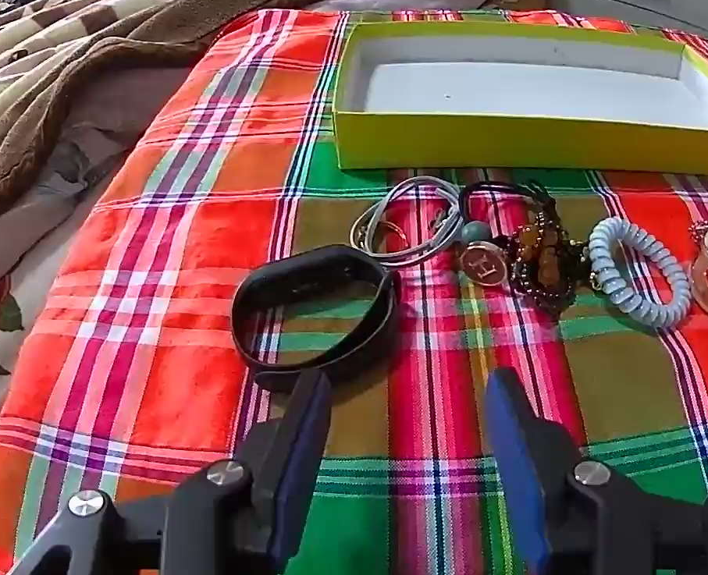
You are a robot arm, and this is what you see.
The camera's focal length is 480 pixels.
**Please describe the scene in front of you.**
Several bracelets and bands are laid out on a brightly coloured plaid cloth, with an open, shallow box behind them. My two gripper fingers reach in from the bottom of the view, and a rumpled blanket lies off to the left.

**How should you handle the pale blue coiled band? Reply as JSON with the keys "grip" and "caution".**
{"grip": "pinch one side of the coil gently", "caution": "avoid snagging or stretching the loops"}

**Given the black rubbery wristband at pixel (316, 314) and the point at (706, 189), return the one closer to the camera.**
the black rubbery wristband at pixel (316, 314)

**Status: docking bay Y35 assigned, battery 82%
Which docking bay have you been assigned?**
I have been assigned docking bay Y35.

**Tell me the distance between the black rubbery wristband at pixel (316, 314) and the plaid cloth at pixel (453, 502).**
around 9.0 cm

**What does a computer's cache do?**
A cache keeps recently or often used data close at hand so that the computer can get to it faster.

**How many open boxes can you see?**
Just one.

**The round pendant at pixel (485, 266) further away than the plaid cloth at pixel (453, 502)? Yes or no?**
yes

